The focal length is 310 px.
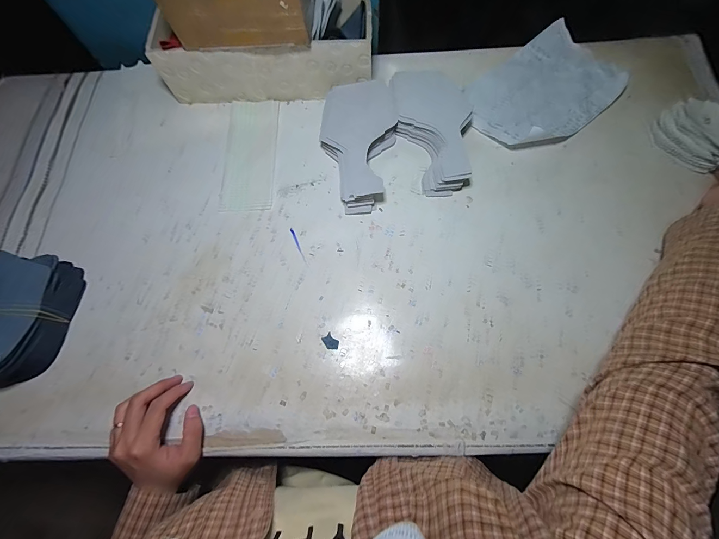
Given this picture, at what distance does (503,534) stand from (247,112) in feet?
1.97

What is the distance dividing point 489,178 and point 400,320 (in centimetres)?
24.7

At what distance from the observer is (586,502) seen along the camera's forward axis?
202 mm

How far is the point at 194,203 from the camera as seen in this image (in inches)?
18.09

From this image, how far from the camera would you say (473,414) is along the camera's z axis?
13.68 inches

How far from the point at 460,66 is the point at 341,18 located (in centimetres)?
20.6

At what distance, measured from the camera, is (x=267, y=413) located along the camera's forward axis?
0.36 m

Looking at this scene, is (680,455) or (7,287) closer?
(680,455)

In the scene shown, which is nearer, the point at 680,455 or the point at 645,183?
the point at 680,455

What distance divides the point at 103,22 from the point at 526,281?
2.681 ft

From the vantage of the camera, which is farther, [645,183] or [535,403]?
[645,183]

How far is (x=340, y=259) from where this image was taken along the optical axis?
1.383ft

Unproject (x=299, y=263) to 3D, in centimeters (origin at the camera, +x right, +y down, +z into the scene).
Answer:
(-8.0, -0.8, 42.1)

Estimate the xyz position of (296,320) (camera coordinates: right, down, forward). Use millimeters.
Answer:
(-80, 65, 395)

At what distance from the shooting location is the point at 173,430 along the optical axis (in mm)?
359

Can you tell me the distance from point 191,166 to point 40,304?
10.13 inches

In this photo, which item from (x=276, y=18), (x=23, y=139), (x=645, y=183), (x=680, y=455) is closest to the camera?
(x=680, y=455)

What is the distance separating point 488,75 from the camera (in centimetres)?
51.1

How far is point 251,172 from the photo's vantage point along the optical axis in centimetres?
47.6

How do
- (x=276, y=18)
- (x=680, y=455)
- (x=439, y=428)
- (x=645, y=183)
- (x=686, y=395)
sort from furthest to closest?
1. (x=645, y=183)
2. (x=276, y=18)
3. (x=439, y=428)
4. (x=686, y=395)
5. (x=680, y=455)

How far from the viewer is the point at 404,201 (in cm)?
44.4

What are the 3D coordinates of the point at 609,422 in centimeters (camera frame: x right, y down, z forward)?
(18.9, 11.6, 23.7)

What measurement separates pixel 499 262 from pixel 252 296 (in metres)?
0.32
